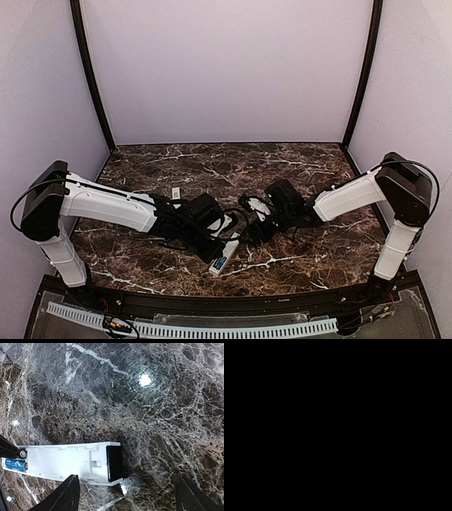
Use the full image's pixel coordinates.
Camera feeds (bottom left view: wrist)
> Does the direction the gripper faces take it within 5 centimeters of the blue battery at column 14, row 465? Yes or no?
No.
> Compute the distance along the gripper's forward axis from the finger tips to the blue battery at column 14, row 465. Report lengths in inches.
0.9 inches ahead.
